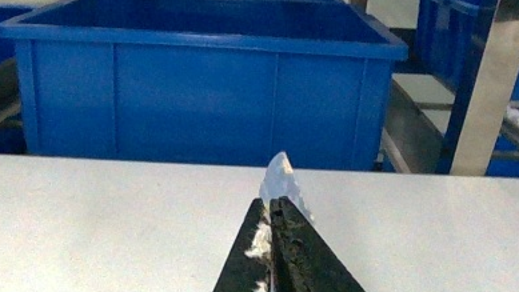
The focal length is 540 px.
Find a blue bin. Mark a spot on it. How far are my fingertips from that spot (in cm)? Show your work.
Where the fingertips would meet: at (267, 220), depth ≈ 10.0 cm
Blue bin: at (132, 75), depth ≈ 63.3 cm
Forward = object depth - fingertip depth = 63.3 - 10.0 = 53.3 cm
Right of the fingertips ≈ -11.2 cm
Down from the fingertips ≈ -5.1 cm
Straight-line distance = sqrt(forward^2 + right^2 + down^2) = sqrt(53.3^2 + (-11.2)^2 + (-5.1)^2) = 54.7 cm
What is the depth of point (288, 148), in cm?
65.5
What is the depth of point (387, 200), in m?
0.545
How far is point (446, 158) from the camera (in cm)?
59.9
